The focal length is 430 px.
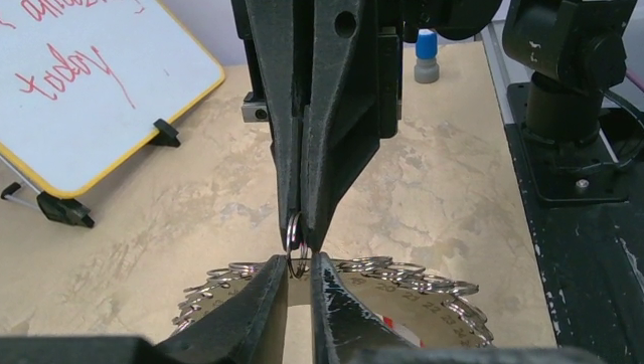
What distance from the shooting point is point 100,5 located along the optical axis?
0.572 meters

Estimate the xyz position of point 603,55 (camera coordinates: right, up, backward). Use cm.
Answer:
(21.5, 9.7, -33.0)

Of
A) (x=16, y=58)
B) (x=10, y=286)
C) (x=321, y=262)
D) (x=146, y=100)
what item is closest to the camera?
(x=321, y=262)

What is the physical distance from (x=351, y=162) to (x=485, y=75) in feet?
1.433

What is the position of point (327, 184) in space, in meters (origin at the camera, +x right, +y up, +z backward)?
(0.002, -0.001, -0.155)

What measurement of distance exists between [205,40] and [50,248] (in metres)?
0.425

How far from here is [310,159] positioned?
0.494 feet

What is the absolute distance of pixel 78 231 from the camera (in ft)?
1.512

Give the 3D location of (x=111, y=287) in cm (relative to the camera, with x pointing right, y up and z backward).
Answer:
(-19.3, -9.6, -39.3)

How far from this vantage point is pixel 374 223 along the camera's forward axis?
39.5 cm

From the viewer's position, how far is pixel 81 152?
464mm

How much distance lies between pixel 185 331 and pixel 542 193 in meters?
0.364

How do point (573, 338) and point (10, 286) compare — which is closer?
point (573, 338)

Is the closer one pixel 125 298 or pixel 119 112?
pixel 125 298

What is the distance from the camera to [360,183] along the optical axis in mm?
439

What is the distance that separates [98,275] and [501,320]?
1.165 feet

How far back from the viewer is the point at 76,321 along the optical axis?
0.368 metres

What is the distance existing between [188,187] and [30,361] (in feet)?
1.552

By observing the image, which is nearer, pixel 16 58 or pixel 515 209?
pixel 515 209

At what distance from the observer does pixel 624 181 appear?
367 mm

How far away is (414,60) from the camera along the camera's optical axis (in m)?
0.620

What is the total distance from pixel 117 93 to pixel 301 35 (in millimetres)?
446

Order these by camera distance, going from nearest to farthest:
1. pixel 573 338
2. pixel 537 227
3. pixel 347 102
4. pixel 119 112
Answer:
pixel 347 102 < pixel 573 338 < pixel 537 227 < pixel 119 112
